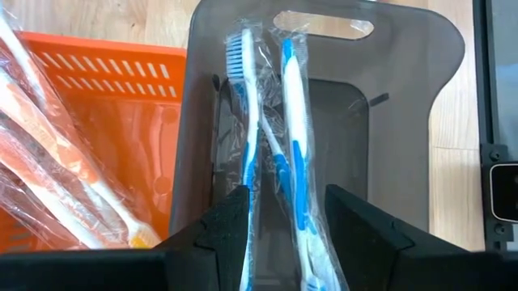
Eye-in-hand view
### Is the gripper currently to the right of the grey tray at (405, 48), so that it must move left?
no

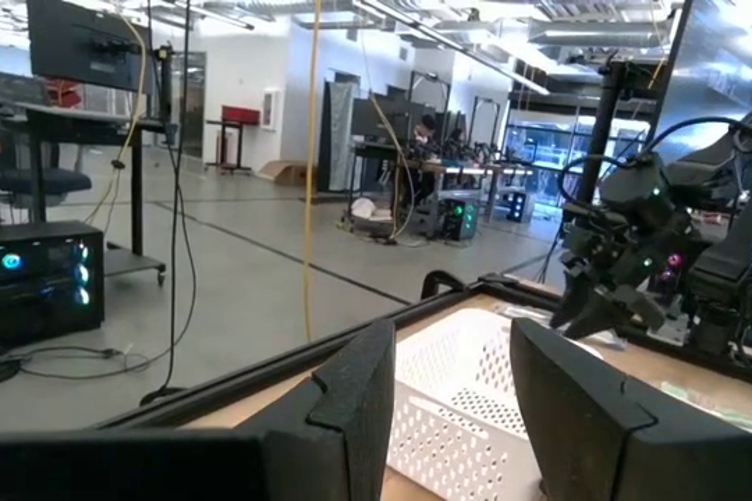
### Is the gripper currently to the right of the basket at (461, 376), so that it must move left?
no

